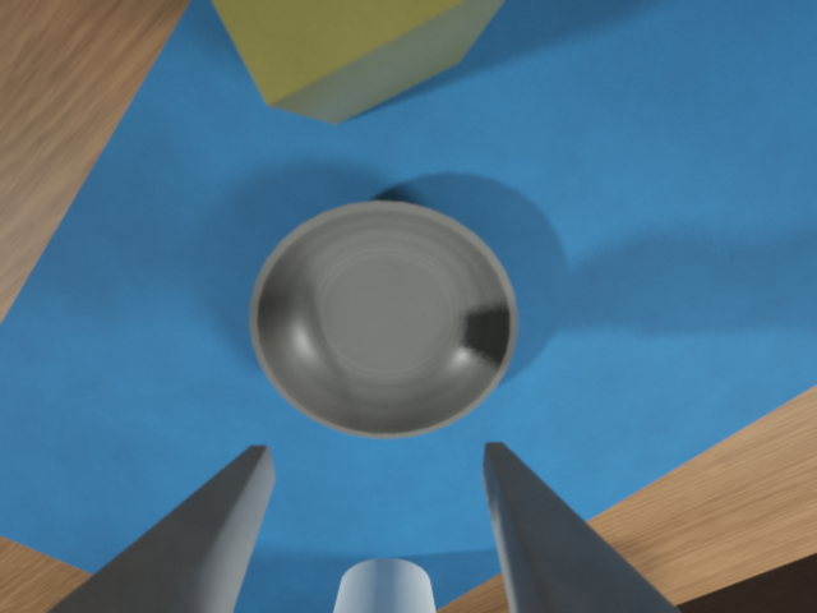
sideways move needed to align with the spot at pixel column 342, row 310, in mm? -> 18 millimeters to the left
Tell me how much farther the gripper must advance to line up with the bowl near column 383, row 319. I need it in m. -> 0.061 meters
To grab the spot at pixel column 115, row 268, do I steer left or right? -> Left
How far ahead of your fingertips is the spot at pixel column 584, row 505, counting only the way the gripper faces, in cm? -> 6.5 centimeters
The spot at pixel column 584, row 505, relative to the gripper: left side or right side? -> Right
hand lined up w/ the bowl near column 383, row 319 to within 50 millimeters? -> Yes
